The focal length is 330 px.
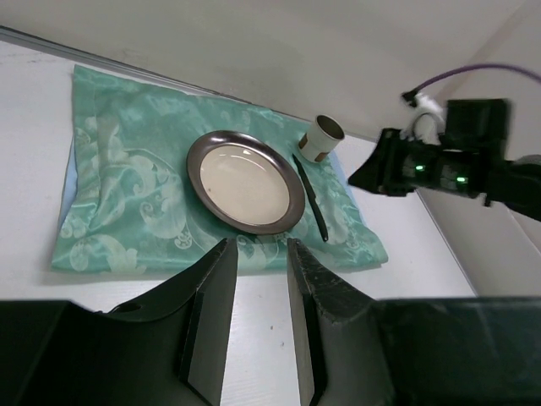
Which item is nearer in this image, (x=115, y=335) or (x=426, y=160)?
(x=115, y=335)

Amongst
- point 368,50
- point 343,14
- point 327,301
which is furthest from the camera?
point 368,50

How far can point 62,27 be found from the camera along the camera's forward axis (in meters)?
0.560

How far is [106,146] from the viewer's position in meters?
0.481

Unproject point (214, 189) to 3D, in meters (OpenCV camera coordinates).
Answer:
(-0.096, -0.031, 0.543)

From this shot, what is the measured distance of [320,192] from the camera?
682mm

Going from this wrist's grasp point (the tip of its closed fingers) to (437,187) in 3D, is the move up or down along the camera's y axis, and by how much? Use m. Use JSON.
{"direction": "up", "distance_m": 0.043}

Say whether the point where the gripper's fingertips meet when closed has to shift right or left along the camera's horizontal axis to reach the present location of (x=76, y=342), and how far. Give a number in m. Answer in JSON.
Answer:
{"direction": "left", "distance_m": 0.017}

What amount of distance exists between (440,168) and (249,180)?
0.310 metres

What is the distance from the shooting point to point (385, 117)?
3.155 feet

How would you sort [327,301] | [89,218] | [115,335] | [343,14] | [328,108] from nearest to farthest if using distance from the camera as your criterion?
[115,335]
[327,301]
[89,218]
[343,14]
[328,108]

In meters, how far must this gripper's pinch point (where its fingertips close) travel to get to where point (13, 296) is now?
0.331

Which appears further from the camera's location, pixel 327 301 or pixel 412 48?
pixel 412 48

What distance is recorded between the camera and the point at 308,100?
833 mm

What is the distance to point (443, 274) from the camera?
29.84 inches

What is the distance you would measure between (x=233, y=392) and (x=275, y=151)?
0.423 m

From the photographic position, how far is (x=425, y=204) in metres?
0.903

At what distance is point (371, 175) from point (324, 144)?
8.60 inches

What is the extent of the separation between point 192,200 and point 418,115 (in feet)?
1.155

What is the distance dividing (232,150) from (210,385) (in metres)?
0.541

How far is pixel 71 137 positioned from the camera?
0.480m

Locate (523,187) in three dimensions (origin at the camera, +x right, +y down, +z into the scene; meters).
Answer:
(0.270, -0.022, 0.352)

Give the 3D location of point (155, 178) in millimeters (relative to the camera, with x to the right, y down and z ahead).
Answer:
(-175, -43, 490)

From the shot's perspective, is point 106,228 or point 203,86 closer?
point 106,228

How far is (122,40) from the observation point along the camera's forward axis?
603 millimetres

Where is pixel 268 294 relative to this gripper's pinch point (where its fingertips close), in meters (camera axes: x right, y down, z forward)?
(-0.001, 0.113, 0.342)

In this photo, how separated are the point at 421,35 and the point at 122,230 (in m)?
0.767
